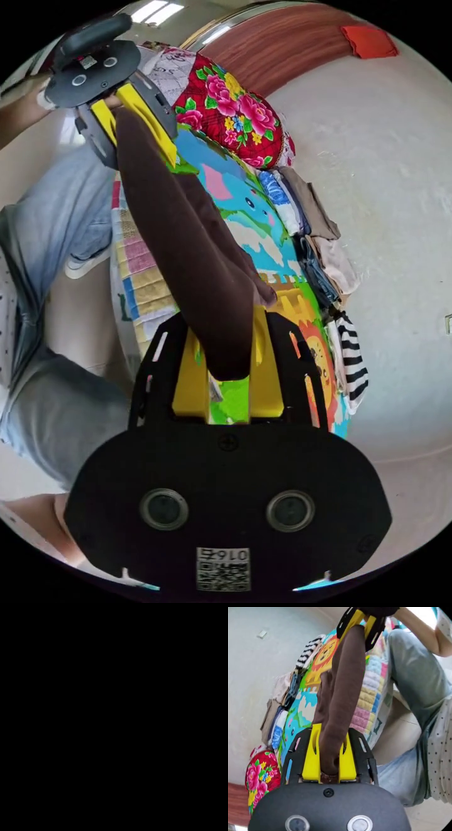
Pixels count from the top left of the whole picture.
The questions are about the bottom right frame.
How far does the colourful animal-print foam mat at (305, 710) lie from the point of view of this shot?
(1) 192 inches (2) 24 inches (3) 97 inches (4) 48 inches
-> 2
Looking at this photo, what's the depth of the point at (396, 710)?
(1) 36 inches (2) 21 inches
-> 1
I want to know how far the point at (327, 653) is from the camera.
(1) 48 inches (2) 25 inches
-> 2
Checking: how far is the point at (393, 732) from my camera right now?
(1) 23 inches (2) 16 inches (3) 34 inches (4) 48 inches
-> 3
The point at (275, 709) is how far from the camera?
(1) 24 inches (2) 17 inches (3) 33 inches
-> 3
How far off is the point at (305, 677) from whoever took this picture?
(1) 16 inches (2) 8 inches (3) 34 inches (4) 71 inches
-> 3
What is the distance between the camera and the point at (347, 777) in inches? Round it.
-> 2 inches
